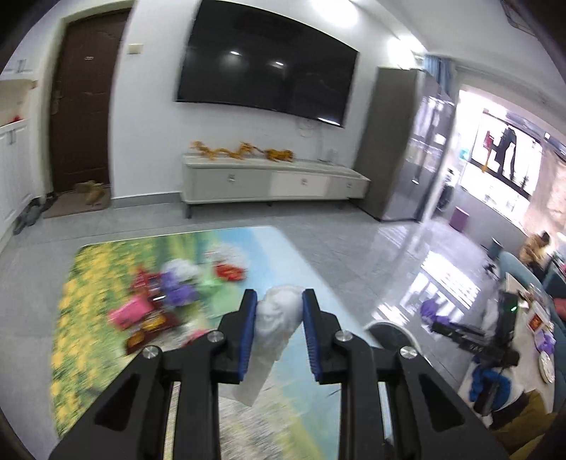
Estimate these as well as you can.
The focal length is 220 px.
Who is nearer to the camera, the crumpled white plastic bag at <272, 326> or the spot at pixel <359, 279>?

crumpled white plastic bag at <272, 326>

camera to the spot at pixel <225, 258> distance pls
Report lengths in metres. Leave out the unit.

0.487

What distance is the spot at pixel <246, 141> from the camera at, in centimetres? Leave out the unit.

165.4

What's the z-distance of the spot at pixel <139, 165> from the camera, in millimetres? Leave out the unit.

1344

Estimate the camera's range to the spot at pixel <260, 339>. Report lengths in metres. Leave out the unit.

0.105

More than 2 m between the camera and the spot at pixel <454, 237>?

Yes

